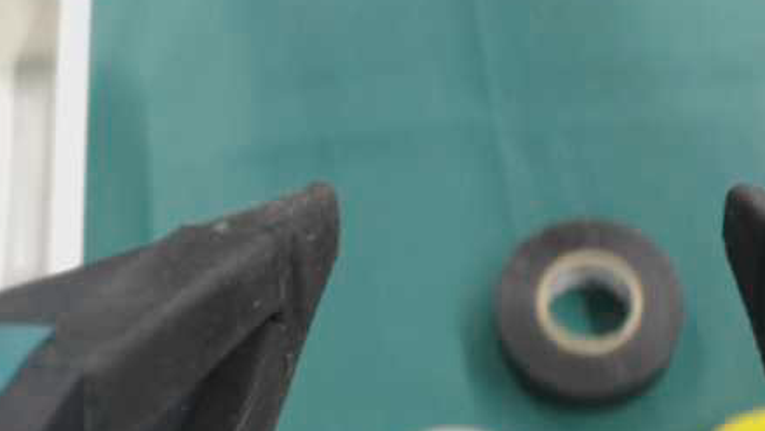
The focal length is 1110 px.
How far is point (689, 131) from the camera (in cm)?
46.1
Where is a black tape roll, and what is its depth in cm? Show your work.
Pixel: (574, 255)
Endpoints: (497, 311), (682, 311)
Size in pixels = 682 − 497 = 185 px
Real size ≈ 6.6 cm
Distance from the camera = focal length × real size / size in pixels = 1110 × 6.6 / 185 = 39.6 cm
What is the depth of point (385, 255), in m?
0.427
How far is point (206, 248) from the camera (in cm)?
12.7
